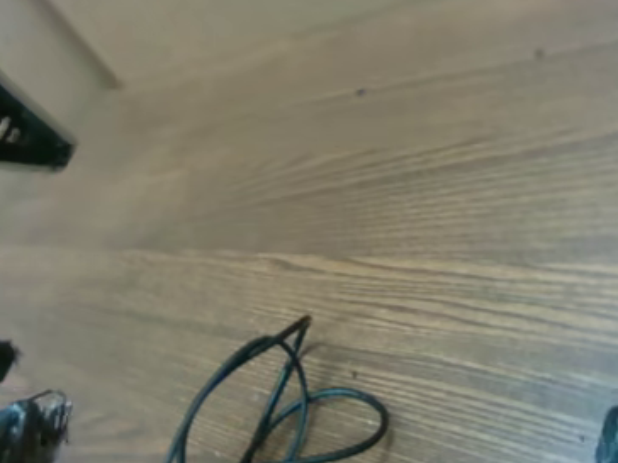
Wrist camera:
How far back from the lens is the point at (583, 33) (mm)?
Maybe 447 mm.
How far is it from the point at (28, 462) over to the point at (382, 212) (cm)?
I'd say 36.3 cm.
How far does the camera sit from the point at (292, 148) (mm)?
575 mm, roughly.
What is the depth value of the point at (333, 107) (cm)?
Roughly 58.3 cm.
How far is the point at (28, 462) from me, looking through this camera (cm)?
That's 9.0 cm.
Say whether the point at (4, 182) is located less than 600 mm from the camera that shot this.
no
